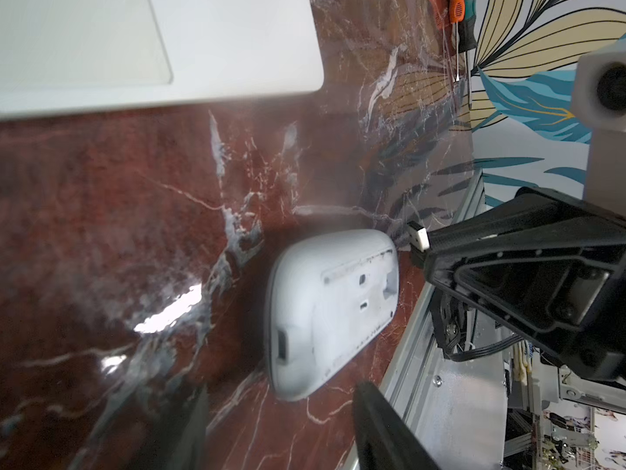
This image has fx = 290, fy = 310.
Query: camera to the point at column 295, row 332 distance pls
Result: Roughly 99 mm from the viewpoint.
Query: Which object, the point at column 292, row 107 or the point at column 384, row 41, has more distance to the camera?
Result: That would be the point at column 384, row 41.
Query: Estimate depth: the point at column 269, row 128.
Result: The point at column 269, row 128 sits about 126 mm away.
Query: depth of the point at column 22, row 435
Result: The point at column 22, row 435 sits about 59 mm away.
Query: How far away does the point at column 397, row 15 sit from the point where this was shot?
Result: Roughly 257 mm from the viewpoint.
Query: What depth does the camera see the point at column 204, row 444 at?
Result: It's roughly 98 mm from the lens.
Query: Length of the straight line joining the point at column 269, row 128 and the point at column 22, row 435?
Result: roughly 118 mm
